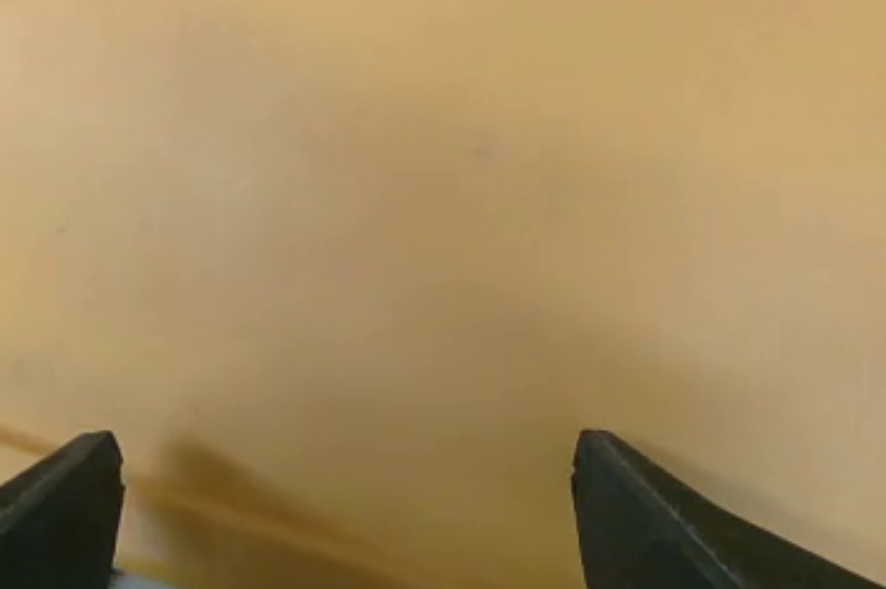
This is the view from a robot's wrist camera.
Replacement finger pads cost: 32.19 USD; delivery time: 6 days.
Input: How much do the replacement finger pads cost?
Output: The replacement finger pads cost 32.19 USD.
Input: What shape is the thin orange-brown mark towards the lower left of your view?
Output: It is a long, narrow strip running diagonally.
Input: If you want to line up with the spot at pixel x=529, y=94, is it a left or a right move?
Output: Right.
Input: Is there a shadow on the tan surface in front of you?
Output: Yes, there is.
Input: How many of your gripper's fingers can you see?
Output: I can see two gripper fingers.
